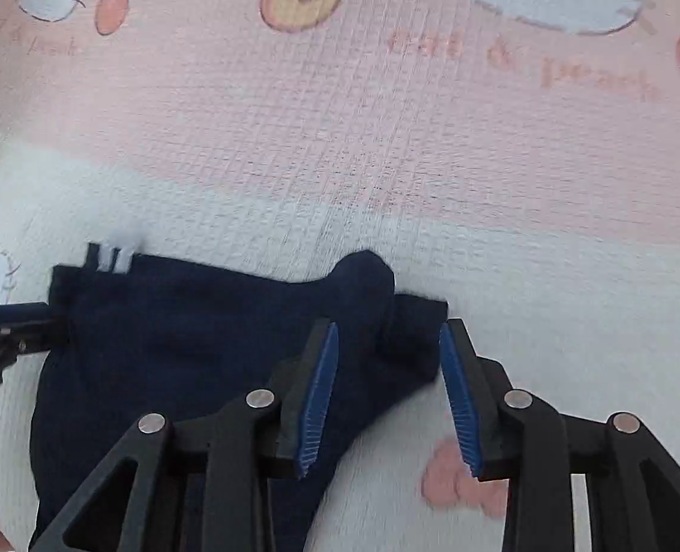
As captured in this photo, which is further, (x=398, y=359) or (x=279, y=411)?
(x=398, y=359)

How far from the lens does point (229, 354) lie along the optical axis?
16.6 cm

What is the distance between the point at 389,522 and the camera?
5.86 inches

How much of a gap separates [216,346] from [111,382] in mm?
70

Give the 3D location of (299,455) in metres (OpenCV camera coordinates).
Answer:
(-0.010, 0.038, 0.072)

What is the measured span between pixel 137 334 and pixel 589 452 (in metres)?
0.199

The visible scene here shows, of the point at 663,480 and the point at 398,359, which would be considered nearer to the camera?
the point at 663,480

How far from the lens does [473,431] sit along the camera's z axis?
0.076 metres

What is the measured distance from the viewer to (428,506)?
149mm

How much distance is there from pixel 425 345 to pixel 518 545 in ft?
0.369

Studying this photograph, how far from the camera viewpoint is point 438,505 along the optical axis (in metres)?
0.148

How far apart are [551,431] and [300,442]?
5.4cm

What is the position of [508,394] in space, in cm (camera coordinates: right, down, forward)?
(3.9, 2.9, 7.9)

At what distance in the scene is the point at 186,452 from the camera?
7.4 centimetres

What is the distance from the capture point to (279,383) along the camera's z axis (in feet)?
0.306

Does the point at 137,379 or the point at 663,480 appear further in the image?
the point at 137,379

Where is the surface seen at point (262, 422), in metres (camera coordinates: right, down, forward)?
(-0.018, 0.033, 0.079)

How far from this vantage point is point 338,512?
0.153 m

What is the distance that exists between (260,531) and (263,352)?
11.3 cm

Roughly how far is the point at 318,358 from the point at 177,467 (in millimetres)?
49

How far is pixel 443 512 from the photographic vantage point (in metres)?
0.147
